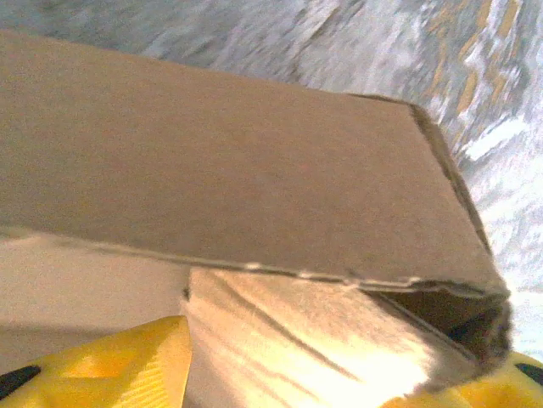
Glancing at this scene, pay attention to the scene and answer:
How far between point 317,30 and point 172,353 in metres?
0.102

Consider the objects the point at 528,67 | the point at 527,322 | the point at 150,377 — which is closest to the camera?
the point at 150,377

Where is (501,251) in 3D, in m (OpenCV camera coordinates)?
(0.098, 0.020, 0.141)

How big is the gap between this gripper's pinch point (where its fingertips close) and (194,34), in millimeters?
98

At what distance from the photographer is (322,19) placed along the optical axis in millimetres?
103

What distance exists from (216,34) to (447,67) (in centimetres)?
7.6

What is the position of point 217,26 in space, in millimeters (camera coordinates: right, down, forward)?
(-18, -58, 108)

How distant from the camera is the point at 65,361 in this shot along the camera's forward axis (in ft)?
0.220

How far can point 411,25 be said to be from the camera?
0.331 ft

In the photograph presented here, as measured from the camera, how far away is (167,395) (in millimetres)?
77

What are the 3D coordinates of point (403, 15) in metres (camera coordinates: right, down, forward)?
(0.040, -0.057, 0.100)

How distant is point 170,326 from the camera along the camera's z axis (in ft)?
0.271

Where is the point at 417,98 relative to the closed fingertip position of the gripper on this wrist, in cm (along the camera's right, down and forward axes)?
(4.8, -7.2, 1.9)

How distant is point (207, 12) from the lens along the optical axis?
0.106 meters

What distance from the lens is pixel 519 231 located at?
135 millimetres

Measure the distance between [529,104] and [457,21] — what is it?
38 mm

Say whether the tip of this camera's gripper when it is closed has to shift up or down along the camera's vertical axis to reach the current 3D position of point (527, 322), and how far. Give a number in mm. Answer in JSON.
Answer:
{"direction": "down", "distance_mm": 23}

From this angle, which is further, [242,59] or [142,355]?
[242,59]

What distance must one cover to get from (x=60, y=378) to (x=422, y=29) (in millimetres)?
128

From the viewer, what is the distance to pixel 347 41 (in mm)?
106

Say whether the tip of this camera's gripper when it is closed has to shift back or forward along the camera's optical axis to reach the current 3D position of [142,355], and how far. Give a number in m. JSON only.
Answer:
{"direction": "back", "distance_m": 0.024}

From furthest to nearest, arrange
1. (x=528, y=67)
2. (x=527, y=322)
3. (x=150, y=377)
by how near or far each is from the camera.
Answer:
(x=527, y=322) → (x=528, y=67) → (x=150, y=377)

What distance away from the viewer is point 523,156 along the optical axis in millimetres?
118

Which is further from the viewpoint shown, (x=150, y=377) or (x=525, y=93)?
(x=525, y=93)

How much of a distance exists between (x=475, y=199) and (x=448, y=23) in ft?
0.218
